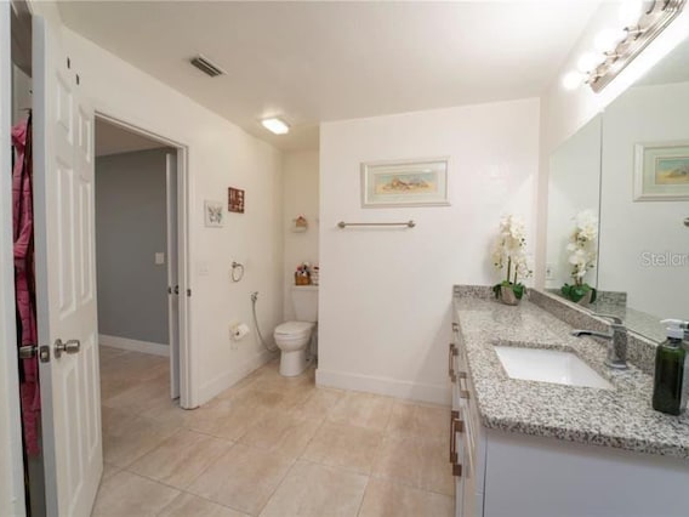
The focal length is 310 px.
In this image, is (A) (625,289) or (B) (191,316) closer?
(A) (625,289)

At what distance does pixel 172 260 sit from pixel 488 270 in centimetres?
241

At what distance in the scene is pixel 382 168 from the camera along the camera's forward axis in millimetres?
2502

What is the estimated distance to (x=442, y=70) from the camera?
1868 millimetres

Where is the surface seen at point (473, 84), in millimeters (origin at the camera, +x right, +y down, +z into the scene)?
(833, -1129, 2025)

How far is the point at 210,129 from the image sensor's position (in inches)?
94.5

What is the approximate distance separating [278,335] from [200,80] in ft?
6.77

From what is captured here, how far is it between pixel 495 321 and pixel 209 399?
217cm

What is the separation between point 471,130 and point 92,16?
231 centimetres

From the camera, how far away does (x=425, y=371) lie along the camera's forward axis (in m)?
2.48

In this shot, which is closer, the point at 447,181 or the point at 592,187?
the point at 592,187

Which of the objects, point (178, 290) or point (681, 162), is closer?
point (681, 162)

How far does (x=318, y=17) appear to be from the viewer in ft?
4.65

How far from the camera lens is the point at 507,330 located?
1.44 metres

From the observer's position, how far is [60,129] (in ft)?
3.67

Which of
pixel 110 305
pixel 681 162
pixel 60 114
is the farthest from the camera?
pixel 110 305

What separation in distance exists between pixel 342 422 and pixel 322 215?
1.62 meters

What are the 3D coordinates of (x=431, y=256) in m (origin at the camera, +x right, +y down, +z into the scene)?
(0.67, -0.01, 2.43)

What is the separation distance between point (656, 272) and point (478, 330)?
2.07ft

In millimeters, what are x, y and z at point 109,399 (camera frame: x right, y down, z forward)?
(-1879, 1129, 2392)

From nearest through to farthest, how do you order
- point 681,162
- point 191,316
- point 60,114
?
point 681,162, point 60,114, point 191,316

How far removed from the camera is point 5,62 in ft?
1.96

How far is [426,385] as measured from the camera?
2474mm
